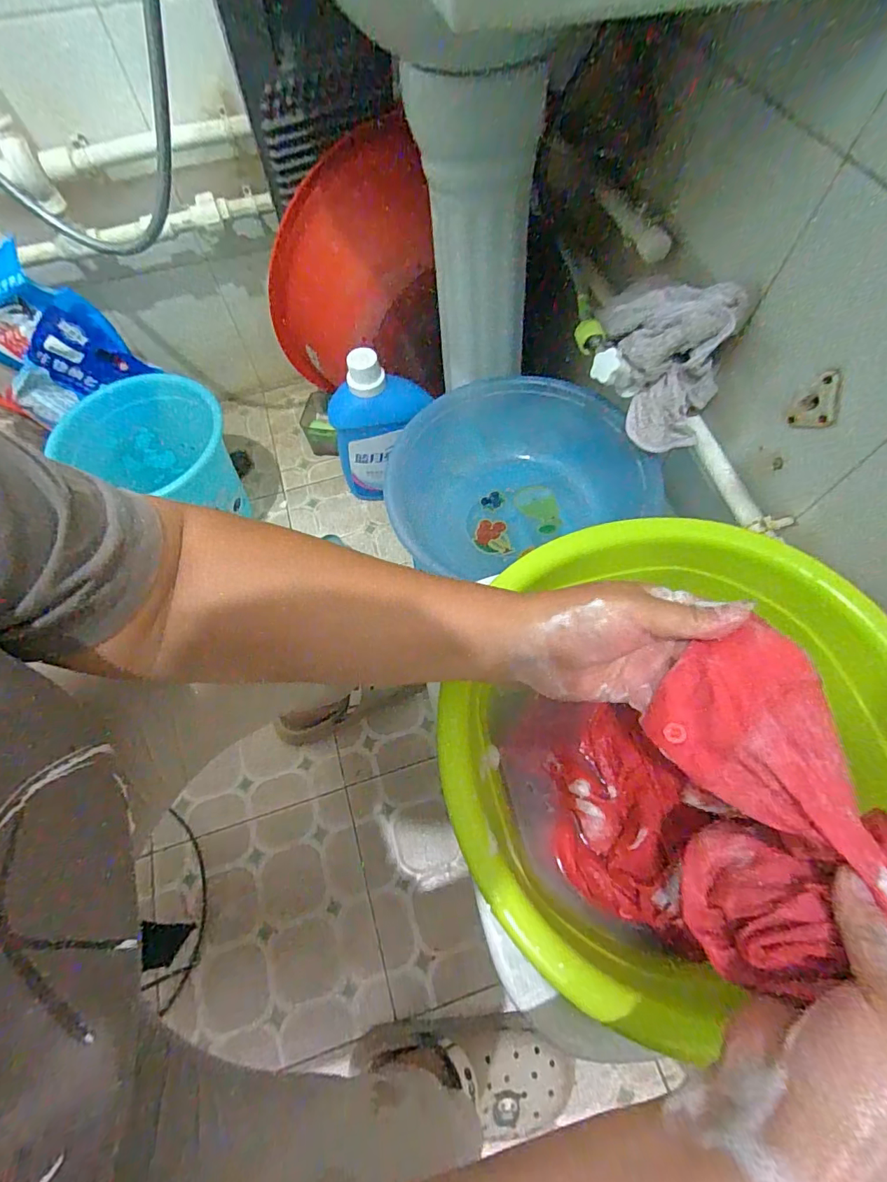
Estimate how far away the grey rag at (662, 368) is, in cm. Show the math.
Edges: (660, 281), (659, 455)
Actual size ≈ 19.5 cm
Apparent size = √((660 − 659)² + (455 − 281)²) = 174 px
Focal length ≈ 480 px
Distance from the camera = focal length × actual size ÷ apparent size = 480 × 19.5 ÷ 174 = 53.8 cm
